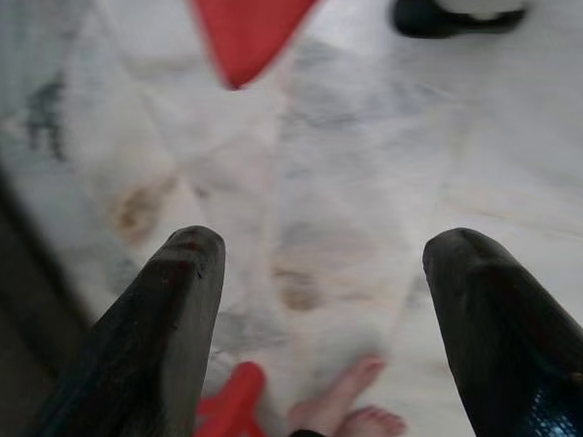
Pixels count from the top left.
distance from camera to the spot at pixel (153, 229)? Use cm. 86.5 cm
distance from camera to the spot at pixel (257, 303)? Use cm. 84.1 cm
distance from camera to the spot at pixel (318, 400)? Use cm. 69.8 cm
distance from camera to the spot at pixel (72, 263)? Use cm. 96.9 cm
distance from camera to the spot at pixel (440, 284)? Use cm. 9.3 cm
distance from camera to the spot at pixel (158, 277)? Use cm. 7.2 cm
